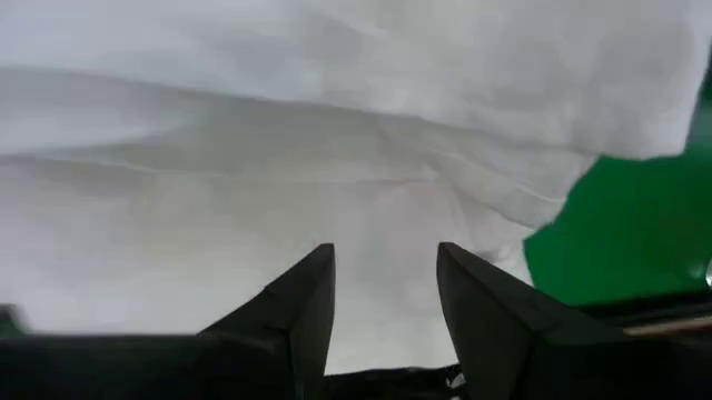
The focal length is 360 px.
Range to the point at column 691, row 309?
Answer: Roughly 34.0 cm.
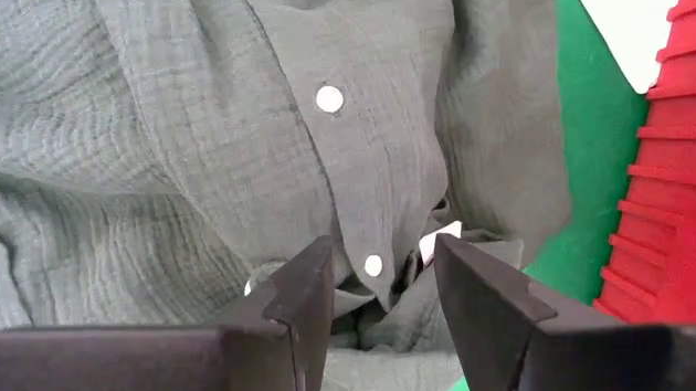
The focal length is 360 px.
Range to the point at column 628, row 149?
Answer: Roughly 31.7 cm.
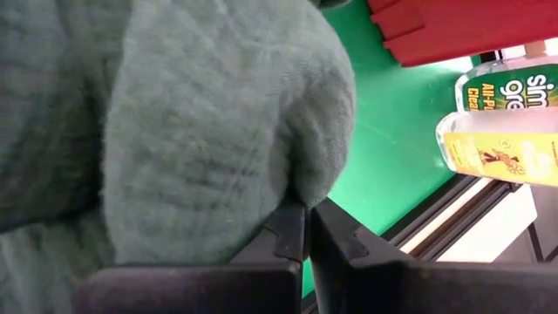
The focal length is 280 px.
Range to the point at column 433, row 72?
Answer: Roughly 36.3 cm.
